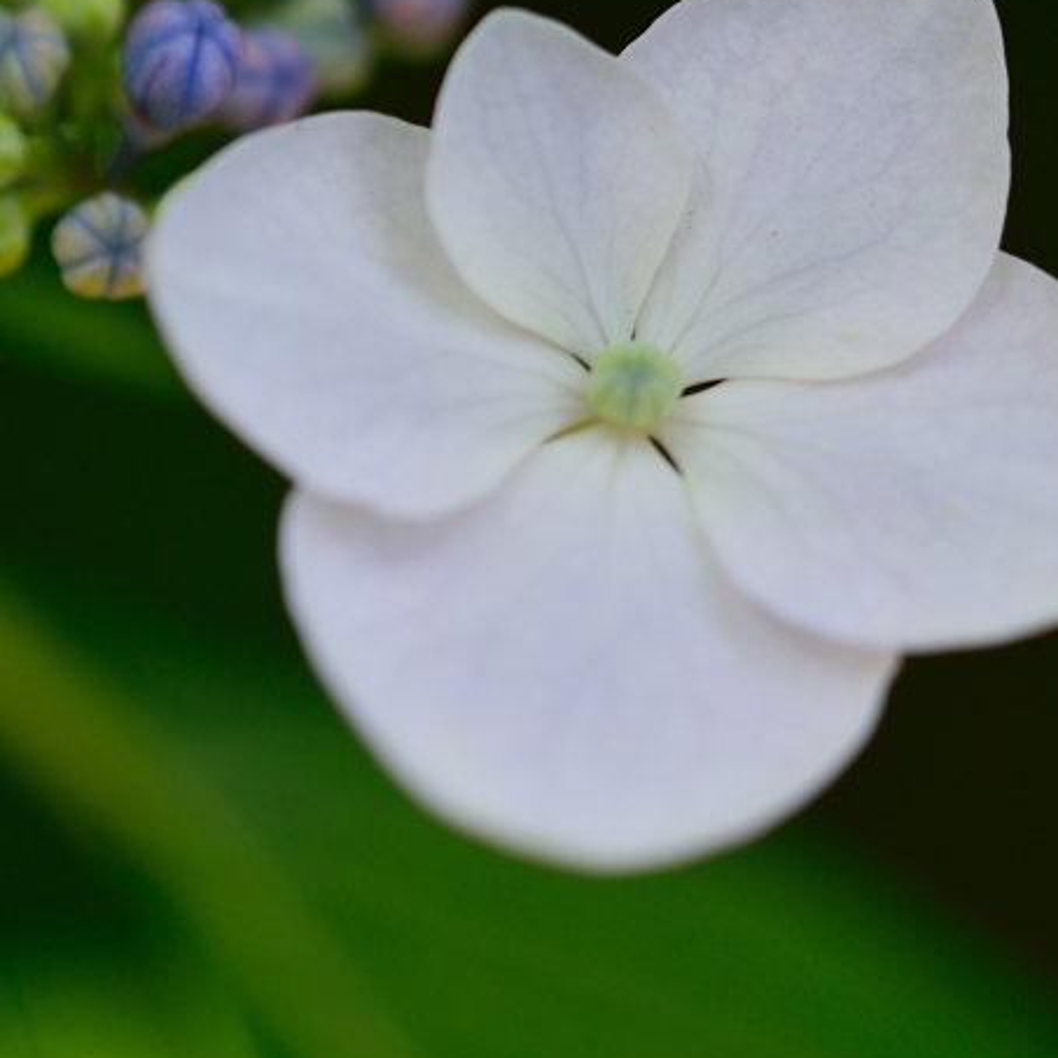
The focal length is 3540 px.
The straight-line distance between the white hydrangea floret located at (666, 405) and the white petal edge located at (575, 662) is 1.0 cm.
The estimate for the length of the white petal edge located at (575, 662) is 1.7 cm.
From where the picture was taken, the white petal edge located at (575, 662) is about 10.4 cm away.
